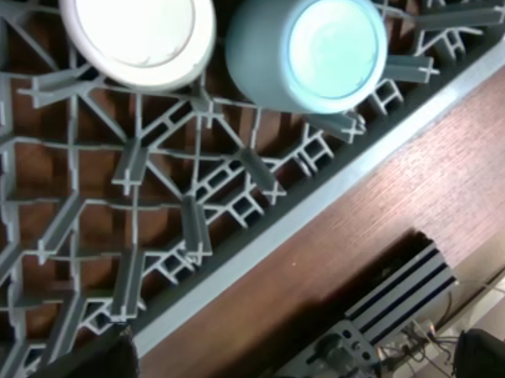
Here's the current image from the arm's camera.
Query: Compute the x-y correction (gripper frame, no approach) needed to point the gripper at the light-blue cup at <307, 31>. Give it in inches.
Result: right by 0.1, then up by 2.5
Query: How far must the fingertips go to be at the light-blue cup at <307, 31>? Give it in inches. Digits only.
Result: 5.4
